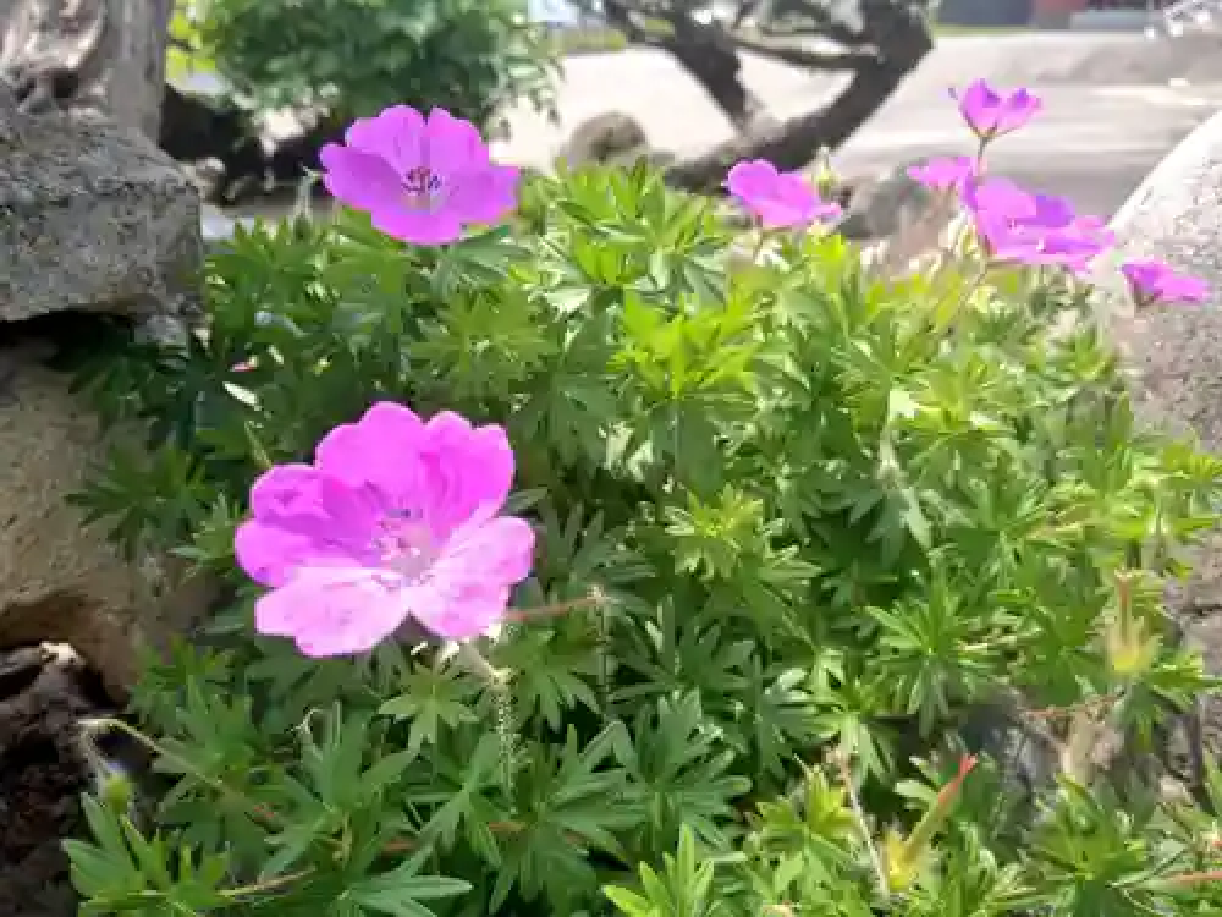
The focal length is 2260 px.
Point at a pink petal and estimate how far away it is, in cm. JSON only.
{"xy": [333, 610], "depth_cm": 28.8}
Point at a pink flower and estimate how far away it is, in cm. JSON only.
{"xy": [387, 534], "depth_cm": 29.7}
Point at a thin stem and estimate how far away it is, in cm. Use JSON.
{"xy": [863, 825], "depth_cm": 33.5}
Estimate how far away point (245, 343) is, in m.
0.406
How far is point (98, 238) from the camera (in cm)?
39.7
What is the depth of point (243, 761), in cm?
34.0
